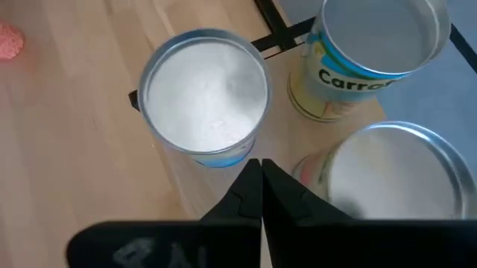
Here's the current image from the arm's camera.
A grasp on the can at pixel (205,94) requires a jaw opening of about 66 mm.
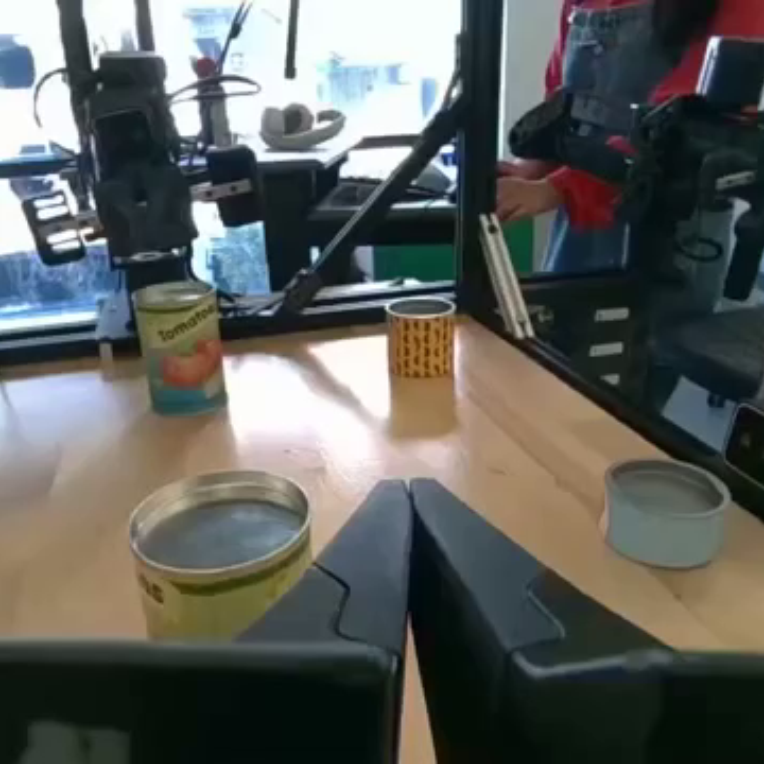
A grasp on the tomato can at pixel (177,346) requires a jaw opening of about 65 mm.
